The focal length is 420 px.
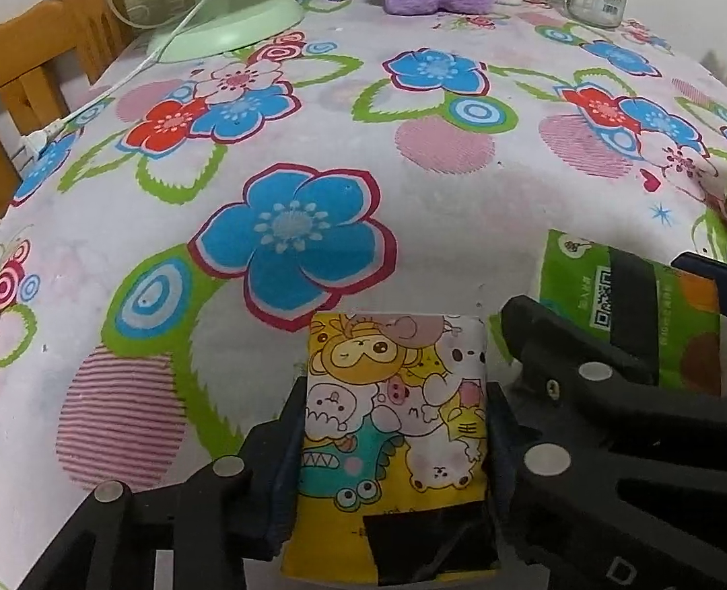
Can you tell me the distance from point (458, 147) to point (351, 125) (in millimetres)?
62

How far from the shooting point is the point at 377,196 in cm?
18.3

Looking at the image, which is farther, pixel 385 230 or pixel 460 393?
pixel 385 230

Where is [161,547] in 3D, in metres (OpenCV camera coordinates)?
(-0.043, 0.053, 0.067)

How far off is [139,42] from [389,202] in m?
0.45

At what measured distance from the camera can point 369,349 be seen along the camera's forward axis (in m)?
0.11

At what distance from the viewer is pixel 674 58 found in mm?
327

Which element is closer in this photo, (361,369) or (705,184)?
(361,369)

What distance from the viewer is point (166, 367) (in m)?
0.14

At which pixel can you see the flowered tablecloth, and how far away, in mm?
[457,189], 183 mm

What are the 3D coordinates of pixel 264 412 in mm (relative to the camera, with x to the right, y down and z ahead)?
(-32, 38, 127)

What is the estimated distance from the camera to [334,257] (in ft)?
0.53

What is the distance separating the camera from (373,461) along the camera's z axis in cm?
9.1

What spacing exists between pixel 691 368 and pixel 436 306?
92mm

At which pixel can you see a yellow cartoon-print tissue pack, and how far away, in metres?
(390, 405), 0.099 metres

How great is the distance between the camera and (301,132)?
0.715ft

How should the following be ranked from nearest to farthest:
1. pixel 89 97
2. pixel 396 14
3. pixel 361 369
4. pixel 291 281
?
pixel 361 369 < pixel 291 281 < pixel 89 97 < pixel 396 14

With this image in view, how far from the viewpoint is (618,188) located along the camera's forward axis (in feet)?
0.60

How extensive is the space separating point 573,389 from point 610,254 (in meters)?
0.07
